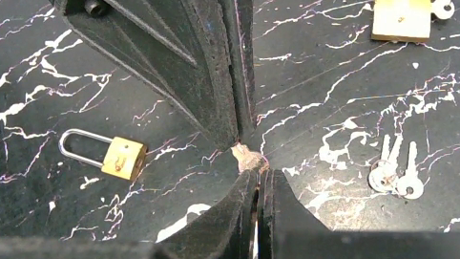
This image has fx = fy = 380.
Looking at this photo, what's the depth of the small padlock at pixel x=123, y=161? Roughly is fine.
Answer:
29cm.
Is the breadth of the small padlock at pixel x=123, y=161 smaller than 1cm?
Answer:
No.
